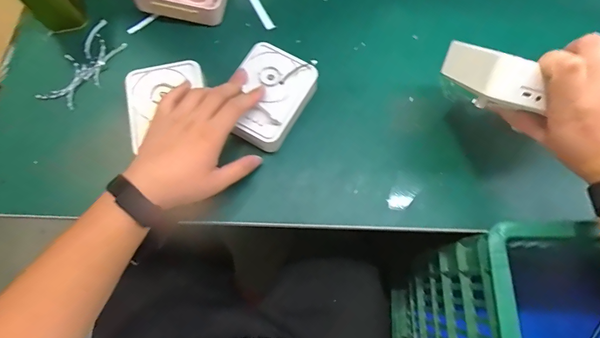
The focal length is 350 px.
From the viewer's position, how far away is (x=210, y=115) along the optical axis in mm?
405

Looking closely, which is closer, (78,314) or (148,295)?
(78,314)

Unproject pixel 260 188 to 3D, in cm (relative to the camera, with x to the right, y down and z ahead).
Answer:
(-5.2, 2.5, 46.1)

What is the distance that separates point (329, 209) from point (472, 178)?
201mm

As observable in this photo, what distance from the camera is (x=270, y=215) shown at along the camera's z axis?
0.458 meters

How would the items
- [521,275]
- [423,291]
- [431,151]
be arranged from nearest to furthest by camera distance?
[431,151], [423,291], [521,275]

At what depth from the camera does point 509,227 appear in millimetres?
377

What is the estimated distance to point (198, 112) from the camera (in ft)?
1.321

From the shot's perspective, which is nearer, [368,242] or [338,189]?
[338,189]

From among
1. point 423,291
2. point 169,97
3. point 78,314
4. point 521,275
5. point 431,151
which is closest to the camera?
point 78,314

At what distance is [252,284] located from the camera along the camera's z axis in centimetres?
59.3

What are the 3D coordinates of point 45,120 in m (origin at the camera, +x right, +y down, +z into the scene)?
(-0.354, -0.067, 0.488)

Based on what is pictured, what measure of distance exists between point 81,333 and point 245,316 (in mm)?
255

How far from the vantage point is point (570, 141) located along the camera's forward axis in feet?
1.057

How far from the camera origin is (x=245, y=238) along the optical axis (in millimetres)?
610

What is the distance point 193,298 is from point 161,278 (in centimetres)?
6.0

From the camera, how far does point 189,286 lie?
571mm

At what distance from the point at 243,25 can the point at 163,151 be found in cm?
26.0

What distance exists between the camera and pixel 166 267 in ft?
1.863

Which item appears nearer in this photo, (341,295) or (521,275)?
(341,295)

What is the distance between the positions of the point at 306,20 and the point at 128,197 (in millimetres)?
365

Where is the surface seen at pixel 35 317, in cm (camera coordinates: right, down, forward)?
(-25.7, 14.4, 34.8)

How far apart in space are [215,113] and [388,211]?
0.828 feet
